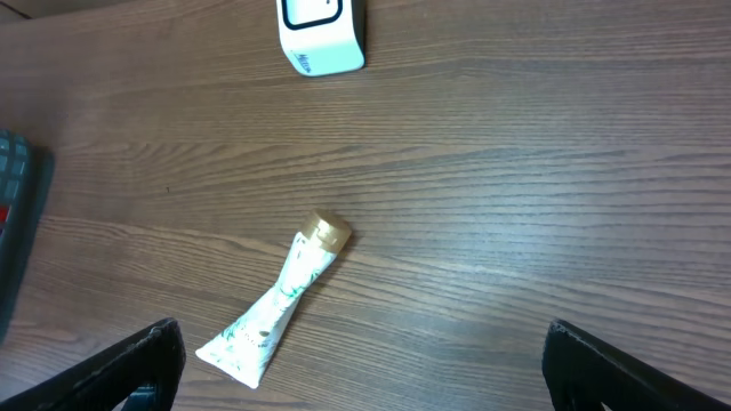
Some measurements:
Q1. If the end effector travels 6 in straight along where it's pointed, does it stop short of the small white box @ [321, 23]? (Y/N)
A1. Y.

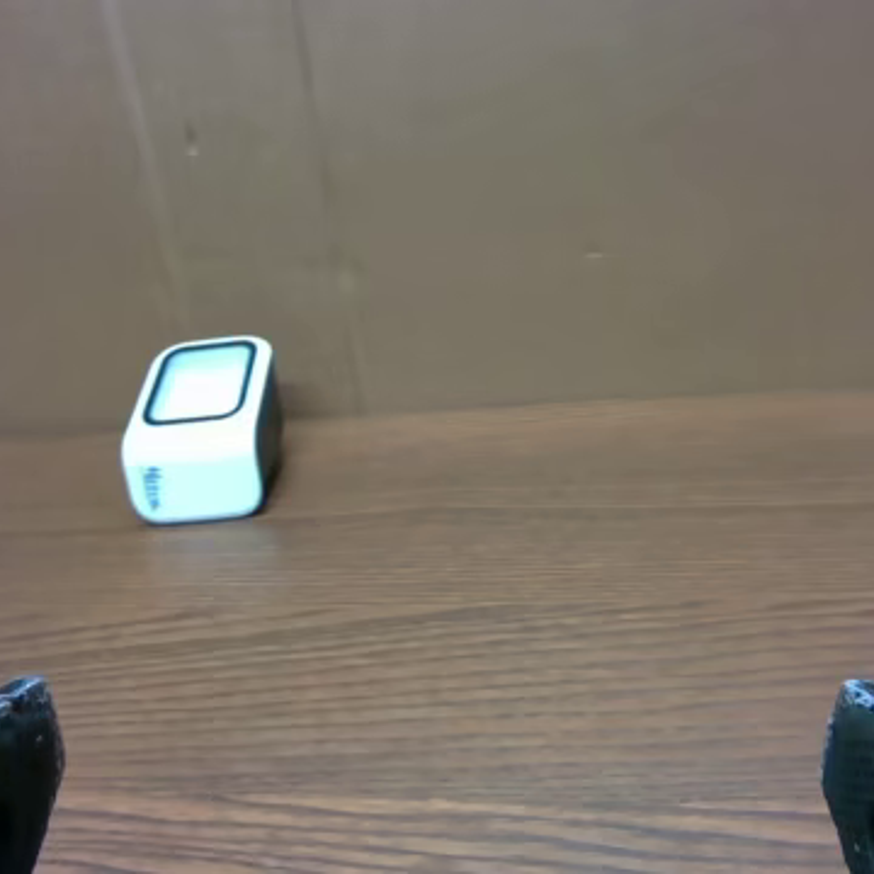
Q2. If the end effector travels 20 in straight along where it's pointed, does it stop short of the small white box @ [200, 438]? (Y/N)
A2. N.

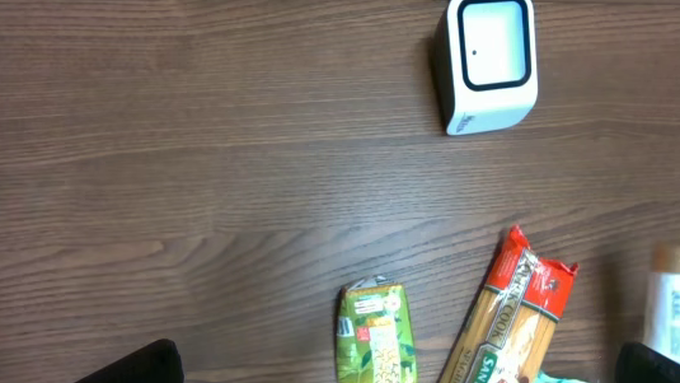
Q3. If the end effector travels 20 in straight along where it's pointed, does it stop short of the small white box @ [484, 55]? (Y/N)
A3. N.

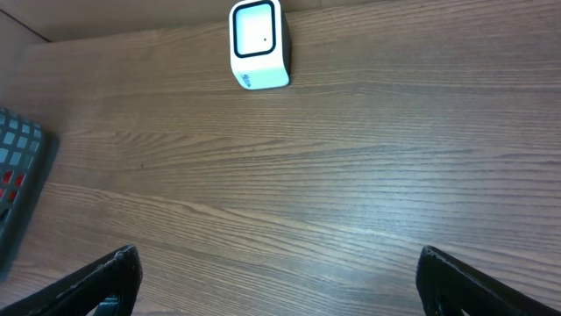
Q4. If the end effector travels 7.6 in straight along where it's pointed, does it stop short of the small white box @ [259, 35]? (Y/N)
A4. Y.

